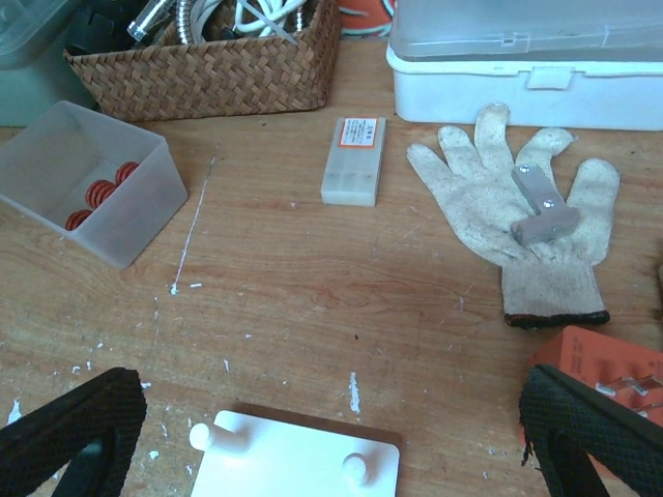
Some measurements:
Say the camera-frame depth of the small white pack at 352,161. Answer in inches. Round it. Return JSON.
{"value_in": 14}
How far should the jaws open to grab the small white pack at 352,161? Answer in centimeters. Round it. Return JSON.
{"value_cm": 5}
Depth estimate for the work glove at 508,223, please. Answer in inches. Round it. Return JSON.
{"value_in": 13}
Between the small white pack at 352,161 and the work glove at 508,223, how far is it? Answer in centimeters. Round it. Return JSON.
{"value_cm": 14}
